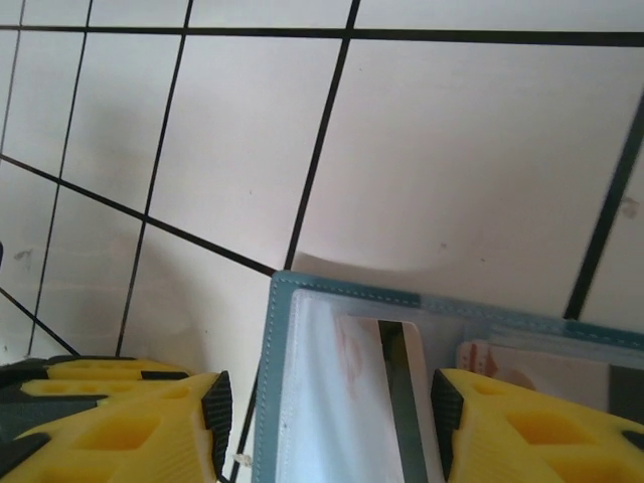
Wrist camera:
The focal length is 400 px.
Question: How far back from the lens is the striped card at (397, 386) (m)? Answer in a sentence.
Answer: The camera is separated from the striped card at (397, 386) by 0.125 metres.

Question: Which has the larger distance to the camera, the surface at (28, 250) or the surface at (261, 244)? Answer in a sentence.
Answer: Out of the surface at (28, 250) and the surface at (261, 244), the one further from the camera is the surface at (28, 250).

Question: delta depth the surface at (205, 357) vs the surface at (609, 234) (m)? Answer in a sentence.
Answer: The depth gap between the surface at (609, 234) and the farther surface at (205, 357) is 0.081 metres.

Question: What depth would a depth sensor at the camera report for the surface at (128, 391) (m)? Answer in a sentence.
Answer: The distance between the lens and the surface at (128, 391) is 0.159 metres.

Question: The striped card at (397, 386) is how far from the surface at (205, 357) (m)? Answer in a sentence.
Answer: The segment joining the surface at (205, 357) and the striped card at (397, 386) has a length of 0.104 metres.

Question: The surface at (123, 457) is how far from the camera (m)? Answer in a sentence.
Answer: In this image, the depth of the surface at (123, 457) is roughly 0.058 metres.

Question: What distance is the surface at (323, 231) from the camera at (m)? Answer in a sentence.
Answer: From the viewpoint of this photo, the surface at (323, 231) is 0.158 metres away.

